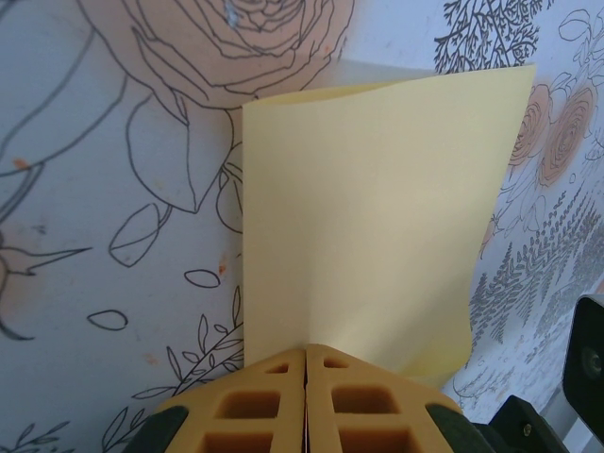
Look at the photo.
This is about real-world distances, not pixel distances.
[request] How far does point 486,249 sit from point 18,298? Reply in plain English.
[reply] I'd say 14 centimetres.
[request] How far away from the viewer does point 218,251 sit? Reply in plain English.
[reply] Approximately 6 centimetres.
[request] What distance is point 18,298 from the camera at? Reply in plain English.
[reply] Close to 5 centimetres.
[request] Depth to point 486,249, please. Reply in plain English.
[reply] Somewhere near 14 centimetres.
[request] At what distance from the camera does point 377,261 appear? Reply in plain English.
[reply] It's about 10 centimetres away.
